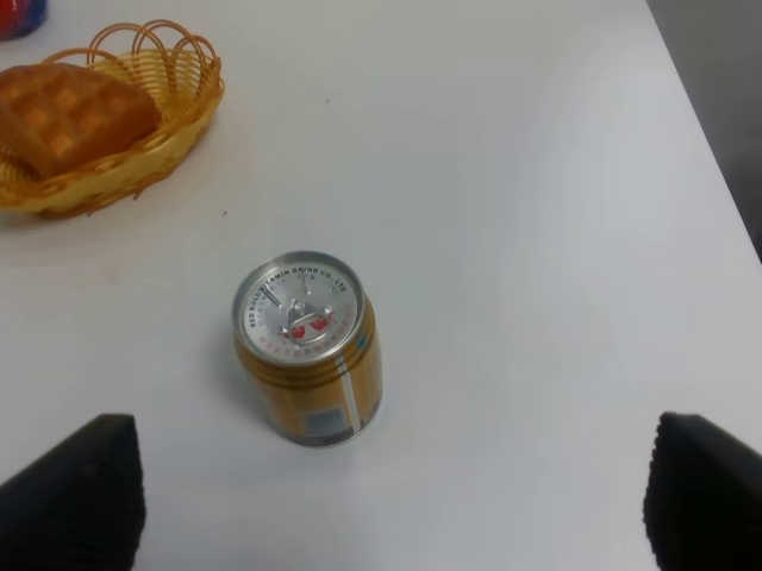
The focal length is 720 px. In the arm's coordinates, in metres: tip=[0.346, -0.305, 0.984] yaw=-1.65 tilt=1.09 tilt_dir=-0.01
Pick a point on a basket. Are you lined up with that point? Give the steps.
Basket: pixel (180, 119)
Where the gripper would land if lowered vertically: below the image
Gap right in the image ≈ -0.140 m
Gap up in the image ≈ 0.315 m
Image right, in the arm's axes = (cos(yaw), sin(yaw)) = (cos(-1.65), sin(-1.65)) = (-0.079, -0.997)
Image up, in the arm's axes = (-sin(yaw), cos(yaw)) = (0.997, -0.079)
Move = gap right × image right + gap up × image up = -0.140 × (-0.079, -0.997) + 0.315 × (0.997, -0.079) = (0.325, 0.115) m
New position = tip + move = (0.346, -0.305) + (0.325, 0.115) = (0.671, -0.190) m
Length of the move = √(0.325² + 0.115²) = 0.345 m
Lined up (within 0.02 m)? 0.345 ≥ 0.02, so no
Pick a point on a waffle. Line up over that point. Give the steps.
Waffle: pixel (72, 113)
Where the gripper would land if lowered vertically: below the image
Gap right in the image ≈ -0.204 m
Gap up in the image ≈ 0.315 m
Image right, in the arm's axes = (cos(yaw), sin(yaw)) = (cos(-1.65), sin(-1.65)) = (-0.079, -0.997)
Image up, in the arm's axes = (-sin(yaw), cos(yaw)) = (0.997, -0.079)
Move = gap right × image right + gap up × image up = -0.204 × (-0.079, -0.997) + 0.315 × (0.997, -0.079) = (0.330, 0.179) m
New position = tip + move = (0.346, -0.305) + (0.330, 0.179) = (0.676, -0.126) m
Length of the move = √(0.330² + 0.179²) = 0.375 m
Lined up before the move (within 0.02 m)? 0.375 ≥ 0.02, so no
